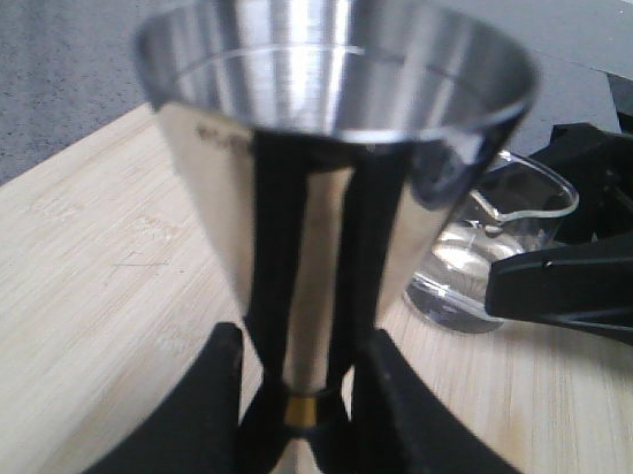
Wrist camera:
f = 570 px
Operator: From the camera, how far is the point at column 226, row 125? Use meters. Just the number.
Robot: 0.066
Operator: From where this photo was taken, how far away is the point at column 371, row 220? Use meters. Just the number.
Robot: 0.076
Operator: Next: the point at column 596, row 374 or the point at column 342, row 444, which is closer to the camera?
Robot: point at column 342, row 444
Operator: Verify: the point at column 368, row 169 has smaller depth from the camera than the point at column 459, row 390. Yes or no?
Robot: Yes
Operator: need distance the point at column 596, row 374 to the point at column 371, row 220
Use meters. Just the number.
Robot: 0.211
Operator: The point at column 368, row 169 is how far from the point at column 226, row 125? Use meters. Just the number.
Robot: 0.018
